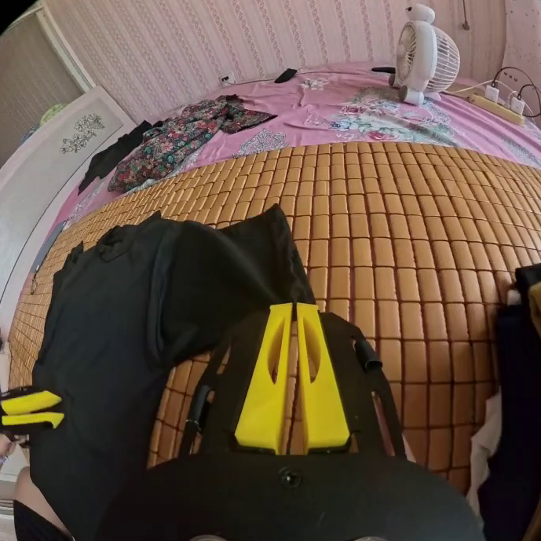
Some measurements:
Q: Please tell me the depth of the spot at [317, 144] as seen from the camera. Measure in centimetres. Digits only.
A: 35.8
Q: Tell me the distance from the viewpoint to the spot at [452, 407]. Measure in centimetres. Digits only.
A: 11.0
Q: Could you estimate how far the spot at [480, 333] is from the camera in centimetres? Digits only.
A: 13.1
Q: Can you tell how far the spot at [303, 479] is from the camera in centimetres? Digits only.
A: 3.6
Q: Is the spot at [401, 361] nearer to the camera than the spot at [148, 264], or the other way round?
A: spot at [401, 361]
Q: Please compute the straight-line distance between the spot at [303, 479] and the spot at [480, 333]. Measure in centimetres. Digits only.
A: 20.0
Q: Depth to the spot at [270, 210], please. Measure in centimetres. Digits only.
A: 27.6
